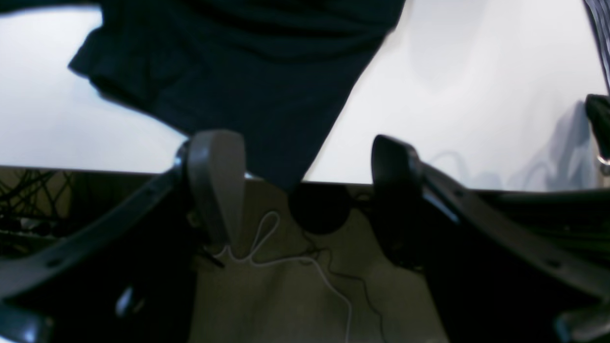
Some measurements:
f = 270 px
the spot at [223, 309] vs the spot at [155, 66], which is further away spot at [223, 309]
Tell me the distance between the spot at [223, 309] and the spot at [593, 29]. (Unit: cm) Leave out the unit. 103.5
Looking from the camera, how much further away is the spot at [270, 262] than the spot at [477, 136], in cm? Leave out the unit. 67.2
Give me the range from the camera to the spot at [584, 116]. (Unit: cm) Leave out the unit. 28.2
